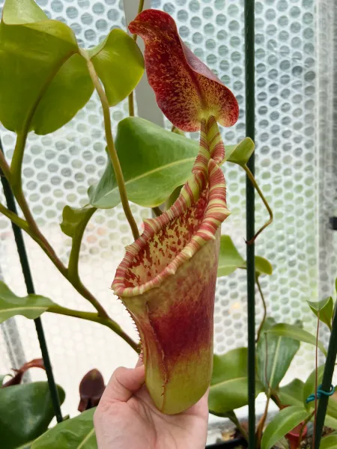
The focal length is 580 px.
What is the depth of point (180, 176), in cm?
49.9
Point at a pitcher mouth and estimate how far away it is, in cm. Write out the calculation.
Position in the image: (179, 223)
Opposite edges: (131, 295), (224, 150)
Apparent size = sqrt((224 - 131)**2 + (295 - 150)**2) = 172 px
Real size ~ 13.4 cm
Distance = focal length * real size / apparent size = 580 * 13.4 / 172 = 45.2 cm
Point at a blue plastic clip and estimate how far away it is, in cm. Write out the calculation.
Position in the image: (320, 393)
Opposite edges: (305, 399), (335, 388)
Apparent size = sqrt((335 - 305)**2 + (399 - 388)**2) = 32 px
Real size ~ 2.8 cm
Distance = focal length * real size / apparent size = 580 * 2.8 / 32 = 50.8 cm
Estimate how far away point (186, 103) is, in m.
0.460
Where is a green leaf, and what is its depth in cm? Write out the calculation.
Position in the image: (147, 165)
Opposite edges: (90, 200), (234, 147)
Apparent size = sqrt((234 - 90)**2 + (200 - 147)**2) = 153 px
Real size ~ 13.7 cm
Distance = focal length * real size / apparent size = 580 * 13.7 / 153 = 51.9 cm
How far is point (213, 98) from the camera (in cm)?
44.4
